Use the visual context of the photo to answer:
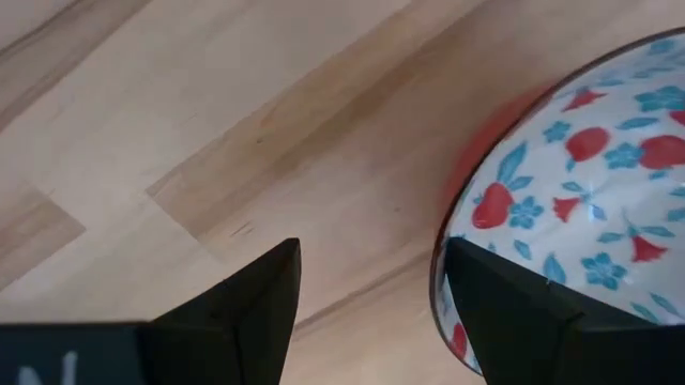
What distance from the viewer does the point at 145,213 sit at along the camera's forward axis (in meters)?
0.135

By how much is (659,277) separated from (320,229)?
139 millimetres

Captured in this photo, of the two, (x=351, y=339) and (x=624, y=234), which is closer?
(x=624, y=234)

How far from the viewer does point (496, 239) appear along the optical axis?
14.2 cm

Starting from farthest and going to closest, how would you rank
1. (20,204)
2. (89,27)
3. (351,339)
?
(351,339) > (20,204) > (89,27)

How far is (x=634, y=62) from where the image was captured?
0.106 metres

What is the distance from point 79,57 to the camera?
0.110 m

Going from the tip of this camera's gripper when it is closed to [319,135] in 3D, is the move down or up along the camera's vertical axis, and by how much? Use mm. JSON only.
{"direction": "up", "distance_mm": 42}

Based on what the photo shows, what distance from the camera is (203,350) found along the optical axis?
1.88 inches

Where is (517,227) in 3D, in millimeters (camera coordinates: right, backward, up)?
(72, -143, -13)

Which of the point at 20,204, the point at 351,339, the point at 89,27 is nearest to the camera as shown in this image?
the point at 89,27

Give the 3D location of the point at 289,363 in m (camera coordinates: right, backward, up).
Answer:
(-0.029, -0.181, -0.088)

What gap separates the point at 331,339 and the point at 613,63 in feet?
0.532

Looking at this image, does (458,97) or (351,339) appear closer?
(458,97)

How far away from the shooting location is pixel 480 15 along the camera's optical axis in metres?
0.119

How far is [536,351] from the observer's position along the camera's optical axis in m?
0.065

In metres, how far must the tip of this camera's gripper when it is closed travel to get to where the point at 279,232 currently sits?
0.053

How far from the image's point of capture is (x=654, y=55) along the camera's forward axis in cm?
10.4

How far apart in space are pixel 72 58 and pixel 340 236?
0.371ft

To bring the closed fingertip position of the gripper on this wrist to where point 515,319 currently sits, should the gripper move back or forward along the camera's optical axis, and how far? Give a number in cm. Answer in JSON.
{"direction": "back", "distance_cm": 3.8}

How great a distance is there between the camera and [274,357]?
80mm

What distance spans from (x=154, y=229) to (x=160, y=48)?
6.9 cm

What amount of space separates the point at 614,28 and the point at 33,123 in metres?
0.209

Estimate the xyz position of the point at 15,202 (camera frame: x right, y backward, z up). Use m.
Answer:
(-0.122, -0.127, -0.003)

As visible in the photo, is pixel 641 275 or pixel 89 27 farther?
pixel 641 275

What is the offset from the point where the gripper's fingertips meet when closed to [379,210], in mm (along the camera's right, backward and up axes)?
(4, -38, 13)

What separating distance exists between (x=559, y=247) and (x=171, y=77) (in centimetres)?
16.5
